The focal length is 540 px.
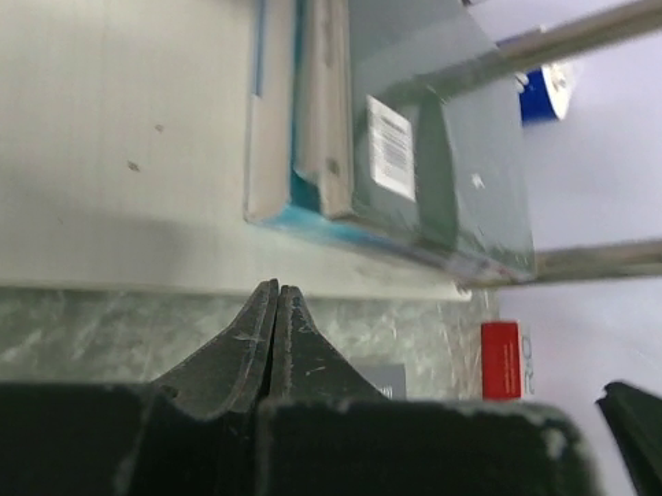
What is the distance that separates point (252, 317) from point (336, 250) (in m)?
0.17

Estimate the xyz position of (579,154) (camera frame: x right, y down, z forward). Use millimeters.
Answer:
(298, -113, 656)

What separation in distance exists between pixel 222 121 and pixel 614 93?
22.35 inches

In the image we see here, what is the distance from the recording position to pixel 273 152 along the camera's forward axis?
0.23 m

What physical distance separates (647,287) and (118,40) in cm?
61.9

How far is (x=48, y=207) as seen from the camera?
16.3 centimetres

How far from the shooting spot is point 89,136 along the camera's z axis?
17.7 centimetres

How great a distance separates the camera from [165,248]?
0.20 metres

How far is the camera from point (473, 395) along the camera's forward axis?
57.4 centimetres

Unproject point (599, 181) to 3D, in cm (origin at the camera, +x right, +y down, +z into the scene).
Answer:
(31.5, -7.9, 64.3)

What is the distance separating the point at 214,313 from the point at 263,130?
113mm

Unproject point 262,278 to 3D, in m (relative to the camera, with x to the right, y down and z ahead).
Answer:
(-0.031, 0.014, 0.238)

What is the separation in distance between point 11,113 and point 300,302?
0.11m

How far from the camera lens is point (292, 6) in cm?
23.9

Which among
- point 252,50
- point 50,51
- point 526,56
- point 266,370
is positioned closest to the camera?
point 266,370

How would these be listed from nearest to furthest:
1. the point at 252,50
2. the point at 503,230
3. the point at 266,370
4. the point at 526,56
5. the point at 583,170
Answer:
the point at 266,370 < the point at 252,50 < the point at 503,230 < the point at 526,56 < the point at 583,170

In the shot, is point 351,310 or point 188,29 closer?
point 188,29

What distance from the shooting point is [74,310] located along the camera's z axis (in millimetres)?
232

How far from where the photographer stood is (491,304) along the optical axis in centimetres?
64.9

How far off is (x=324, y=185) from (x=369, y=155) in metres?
0.02

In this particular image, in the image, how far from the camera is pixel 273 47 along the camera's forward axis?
24.3cm

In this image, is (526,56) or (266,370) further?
(526,56)

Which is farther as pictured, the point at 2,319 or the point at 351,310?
the point at 351,310
